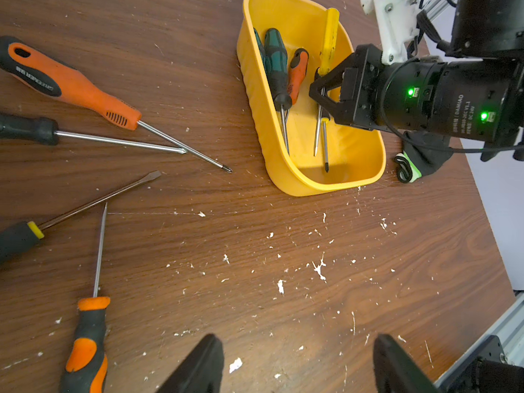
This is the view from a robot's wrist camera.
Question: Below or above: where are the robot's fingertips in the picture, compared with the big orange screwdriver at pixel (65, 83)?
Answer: Below

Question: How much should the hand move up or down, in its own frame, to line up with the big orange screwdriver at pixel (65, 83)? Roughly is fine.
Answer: Up by 0.07 m

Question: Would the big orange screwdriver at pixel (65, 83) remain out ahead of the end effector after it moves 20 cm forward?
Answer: No

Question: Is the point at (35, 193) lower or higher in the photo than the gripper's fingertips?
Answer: Higher

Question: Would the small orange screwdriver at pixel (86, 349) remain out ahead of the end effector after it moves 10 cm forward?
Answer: No

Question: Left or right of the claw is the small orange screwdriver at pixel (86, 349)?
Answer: Left

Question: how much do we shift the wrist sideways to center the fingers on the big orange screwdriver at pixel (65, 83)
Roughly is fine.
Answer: Left by 0.19 m

